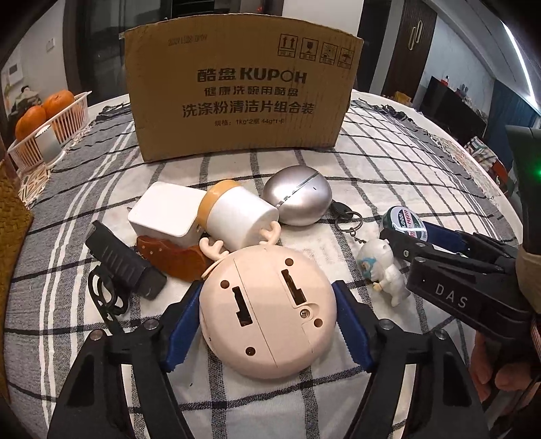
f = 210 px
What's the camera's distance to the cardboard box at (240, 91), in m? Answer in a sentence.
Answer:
The camera sees the cardboard box at (240, 91) at a depth of 0.159 m.
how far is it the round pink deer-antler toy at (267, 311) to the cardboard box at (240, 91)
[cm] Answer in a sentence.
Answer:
The distance separating the round pink deer-antler toy at (267, 311) and the cardboard box at (240, 91) is roughly 18.0 cm.
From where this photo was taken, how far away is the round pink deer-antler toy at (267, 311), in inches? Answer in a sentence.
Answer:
The round pink deer-antler toy at (267, 311) has a depth from the camera of 3.5 in.
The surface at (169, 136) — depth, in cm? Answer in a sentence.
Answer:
In this image, the depth of the surface at (169, 136) is roughly 17.5 cm.
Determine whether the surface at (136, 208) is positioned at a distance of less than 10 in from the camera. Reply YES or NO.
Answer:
YES.
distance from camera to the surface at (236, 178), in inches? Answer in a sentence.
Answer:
The distance between the lens and the surface at (236, 178) is 7.6 in.
